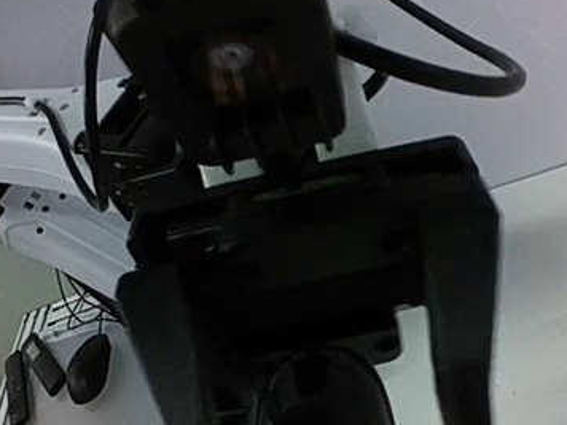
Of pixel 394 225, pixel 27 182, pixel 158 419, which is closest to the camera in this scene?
pixel 394 225

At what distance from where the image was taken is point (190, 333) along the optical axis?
0.129m

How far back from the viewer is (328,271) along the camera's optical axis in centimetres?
14.9

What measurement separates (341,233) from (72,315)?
771mm

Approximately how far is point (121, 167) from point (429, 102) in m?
0.347

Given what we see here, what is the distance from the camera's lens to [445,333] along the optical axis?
118 millimetres

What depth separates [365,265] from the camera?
14.7cm

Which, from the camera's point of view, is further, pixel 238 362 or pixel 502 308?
pixel 502 308

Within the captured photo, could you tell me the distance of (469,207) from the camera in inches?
5.23

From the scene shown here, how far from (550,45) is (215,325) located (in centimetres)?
45.3

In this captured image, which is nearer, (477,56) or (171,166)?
(171,166)

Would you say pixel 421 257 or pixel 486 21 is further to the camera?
pixel 486 21

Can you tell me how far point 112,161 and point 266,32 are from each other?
19.5 centimetres

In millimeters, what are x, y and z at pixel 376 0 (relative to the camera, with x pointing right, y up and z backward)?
(78, 185, -448)

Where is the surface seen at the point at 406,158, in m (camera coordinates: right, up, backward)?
(0.036, 0.016, -0.159)

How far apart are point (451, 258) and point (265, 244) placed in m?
0.049

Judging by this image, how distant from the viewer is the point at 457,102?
0.515 metres

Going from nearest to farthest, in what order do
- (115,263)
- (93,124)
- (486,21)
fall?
(93,124)
(115,263)
(486,21)

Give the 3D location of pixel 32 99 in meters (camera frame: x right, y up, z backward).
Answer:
(-0.168, 0.075, -0.336)

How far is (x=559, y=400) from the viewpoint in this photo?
15.59 inches

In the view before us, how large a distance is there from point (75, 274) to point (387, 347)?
0.323m

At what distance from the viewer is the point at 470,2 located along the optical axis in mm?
441

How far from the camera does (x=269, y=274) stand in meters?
0.150
